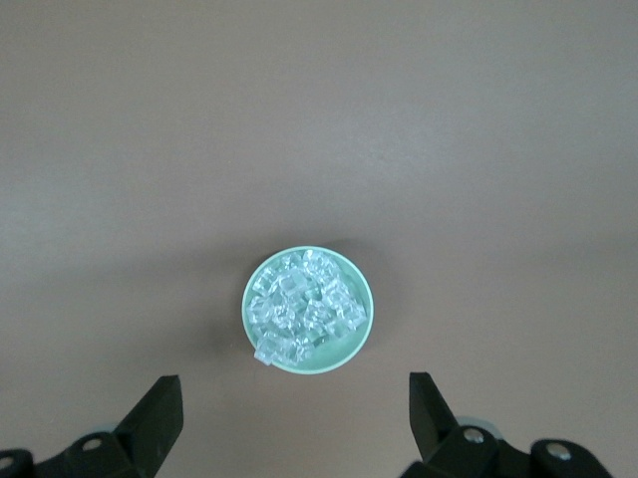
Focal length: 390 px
[request] Checking: how far is point column 439, row 310 from my camera right now, in meters? Number only.
[reply] 0.443
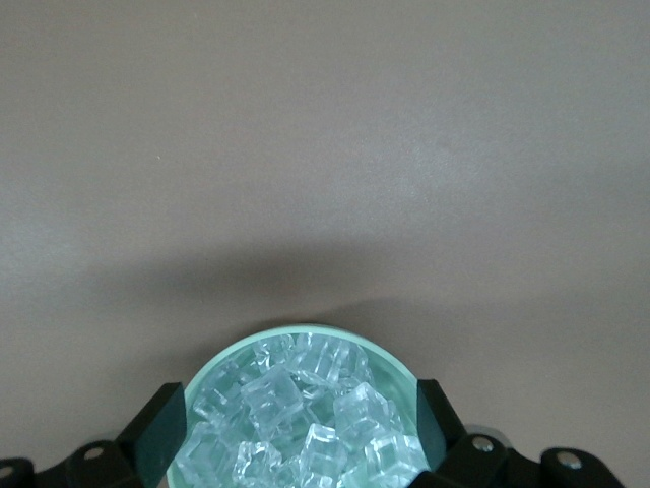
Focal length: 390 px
[request] Checking: how far is point column 73, row 426 from my camera right now, in meters? Number only.
[reply] 0.241
